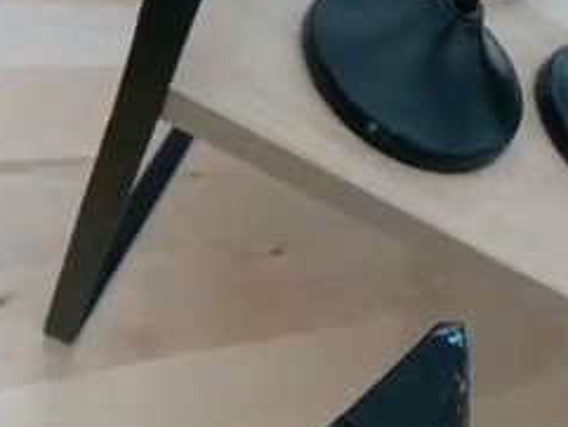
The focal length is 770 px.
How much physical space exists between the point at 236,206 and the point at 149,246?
0.05m

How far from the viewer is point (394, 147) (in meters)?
0.20

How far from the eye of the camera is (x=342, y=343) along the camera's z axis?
34.3cm

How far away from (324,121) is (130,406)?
0.15m

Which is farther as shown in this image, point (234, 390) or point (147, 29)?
point (234, 390)

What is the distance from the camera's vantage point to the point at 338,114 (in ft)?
0.67

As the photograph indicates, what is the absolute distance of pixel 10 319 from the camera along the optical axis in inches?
11.93

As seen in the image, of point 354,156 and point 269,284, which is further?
point 269,284

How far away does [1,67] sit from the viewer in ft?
1.18

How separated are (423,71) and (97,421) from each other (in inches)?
6.99

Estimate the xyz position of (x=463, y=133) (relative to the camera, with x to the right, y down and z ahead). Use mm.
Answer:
(49, -22, 204)

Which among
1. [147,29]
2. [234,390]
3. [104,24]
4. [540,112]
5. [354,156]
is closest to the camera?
[147,29]

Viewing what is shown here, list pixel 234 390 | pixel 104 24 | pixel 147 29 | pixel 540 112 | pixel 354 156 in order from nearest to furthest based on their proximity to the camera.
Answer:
1. pixel 147 29
2. pixel 354 156
3. pixel 540 112
4. pixel 234 390
5. pixel 104 24

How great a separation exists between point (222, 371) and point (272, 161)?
0.14 meters

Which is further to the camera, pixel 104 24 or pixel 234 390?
pixel 104 24

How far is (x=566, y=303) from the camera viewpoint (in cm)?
20.0

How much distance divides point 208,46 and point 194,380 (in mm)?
156

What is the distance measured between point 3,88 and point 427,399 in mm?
316

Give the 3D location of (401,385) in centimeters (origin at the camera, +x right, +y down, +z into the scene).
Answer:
(1.3, 1.9, 8.2)

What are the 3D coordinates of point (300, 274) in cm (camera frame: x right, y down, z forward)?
(0.9, 2.8, 35.5)

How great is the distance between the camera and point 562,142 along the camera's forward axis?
0.23m

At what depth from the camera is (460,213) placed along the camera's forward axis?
0.20 metres

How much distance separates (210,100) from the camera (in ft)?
0.63
